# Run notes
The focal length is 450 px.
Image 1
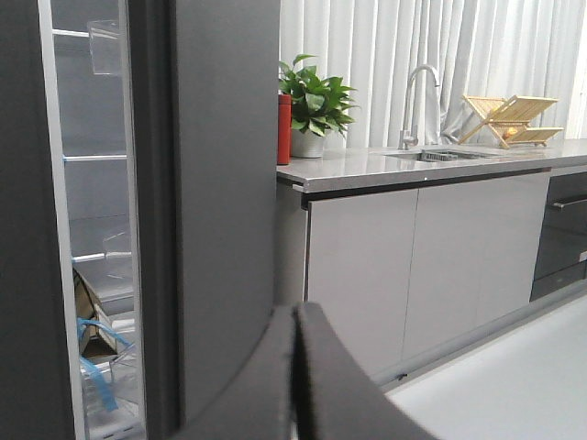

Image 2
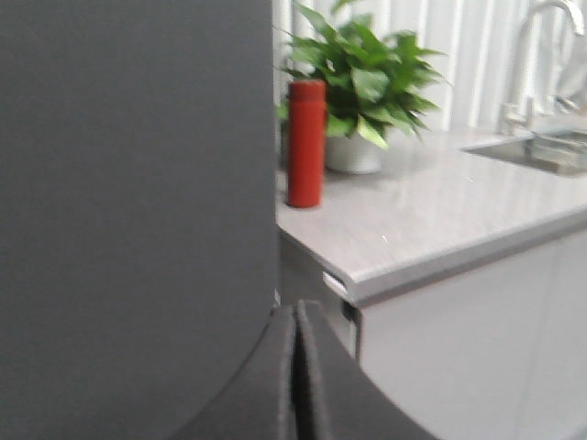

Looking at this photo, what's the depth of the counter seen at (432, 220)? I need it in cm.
84 centimeters

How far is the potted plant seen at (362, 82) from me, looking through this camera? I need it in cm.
96 centimeters

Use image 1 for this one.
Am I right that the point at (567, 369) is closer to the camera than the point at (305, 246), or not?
no

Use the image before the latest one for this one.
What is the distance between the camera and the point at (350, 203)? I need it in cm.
140 centimeters

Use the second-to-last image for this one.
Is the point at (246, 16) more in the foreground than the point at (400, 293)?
yes

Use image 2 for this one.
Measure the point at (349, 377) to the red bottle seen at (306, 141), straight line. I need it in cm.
78 centimeters

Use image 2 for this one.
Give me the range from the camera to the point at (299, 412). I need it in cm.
8 centimeters

